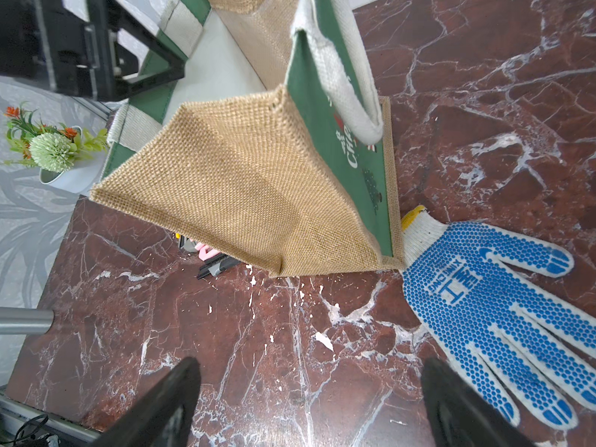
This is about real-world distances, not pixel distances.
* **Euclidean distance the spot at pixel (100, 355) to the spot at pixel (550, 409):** 63 centimetres
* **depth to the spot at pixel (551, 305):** 22 centimetres
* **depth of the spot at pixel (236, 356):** 35 centimetres
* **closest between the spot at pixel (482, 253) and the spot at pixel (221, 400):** the spot at pixel (482, 253)
